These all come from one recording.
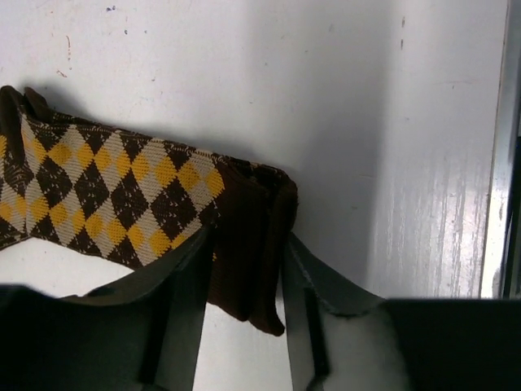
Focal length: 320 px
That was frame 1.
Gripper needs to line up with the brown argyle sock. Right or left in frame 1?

Left

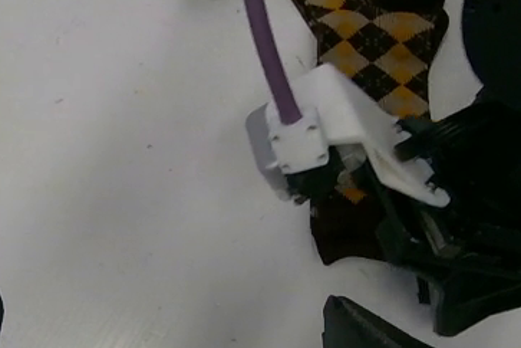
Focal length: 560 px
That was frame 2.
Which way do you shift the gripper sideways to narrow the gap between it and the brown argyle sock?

Right

